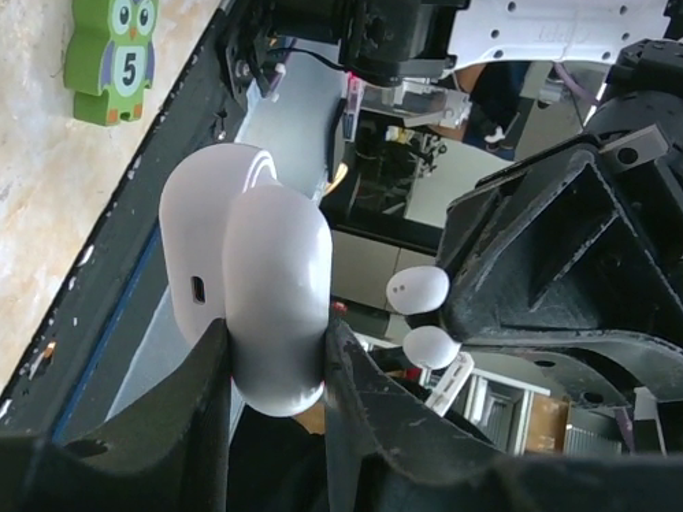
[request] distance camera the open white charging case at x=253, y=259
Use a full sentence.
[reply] The open white charging case at x=253, y=259 is at a depth of 4.7 inches.
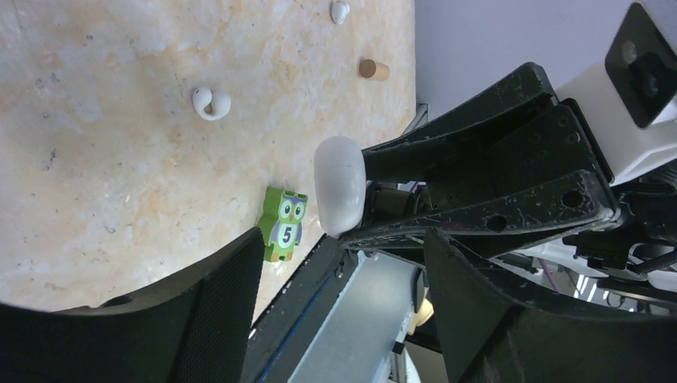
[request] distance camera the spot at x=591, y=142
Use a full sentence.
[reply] The spot at x=591, y=142 is at a depth of 6.6 inches.
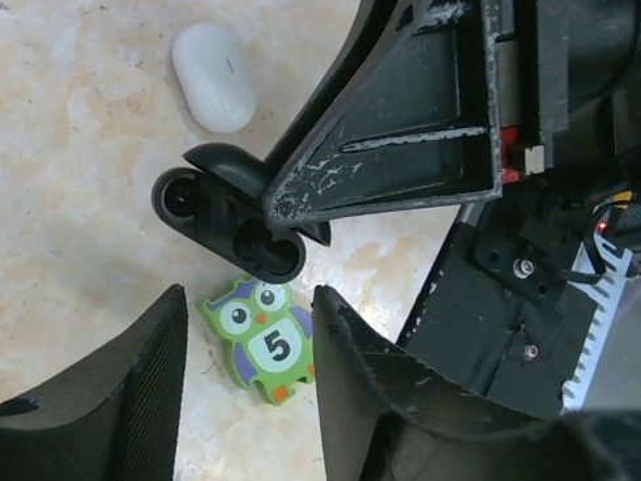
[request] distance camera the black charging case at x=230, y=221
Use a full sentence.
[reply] The black charging case at x=230, y=221 is at a depth of 8.4 inches.
